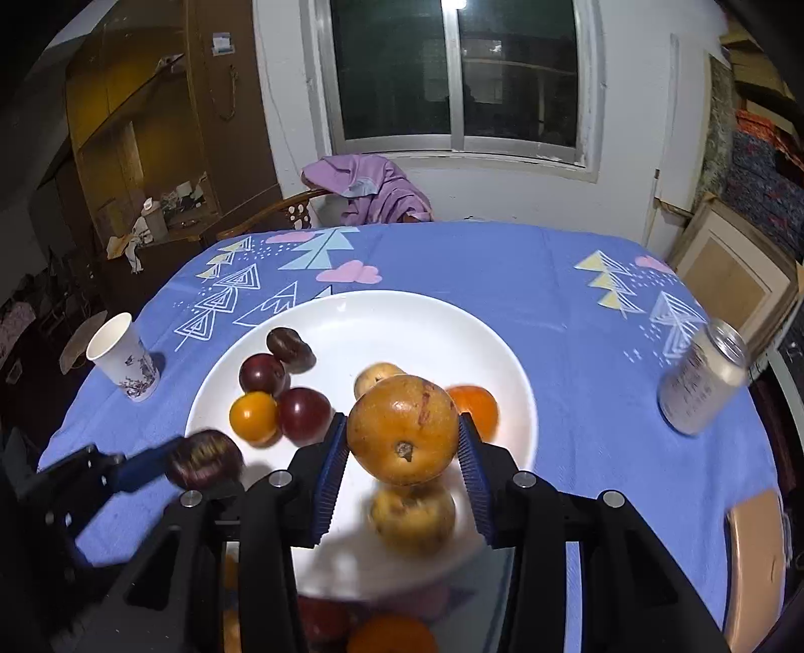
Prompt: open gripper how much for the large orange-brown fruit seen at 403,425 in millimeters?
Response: 41 mm

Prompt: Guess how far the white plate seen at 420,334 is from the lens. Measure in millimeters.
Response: 274 mm

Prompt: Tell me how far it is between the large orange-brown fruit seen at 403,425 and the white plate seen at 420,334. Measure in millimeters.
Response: 174 mm

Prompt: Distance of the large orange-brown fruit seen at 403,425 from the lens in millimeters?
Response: 105 mm

